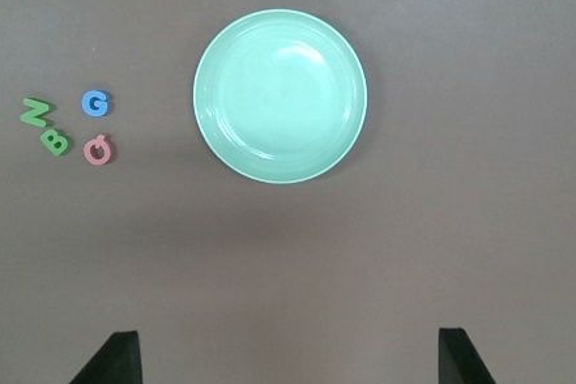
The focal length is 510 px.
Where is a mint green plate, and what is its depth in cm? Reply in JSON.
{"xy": [281, 84], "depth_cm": 59.6}
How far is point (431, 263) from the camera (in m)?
0.633
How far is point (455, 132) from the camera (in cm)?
60.4
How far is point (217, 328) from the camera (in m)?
0.656
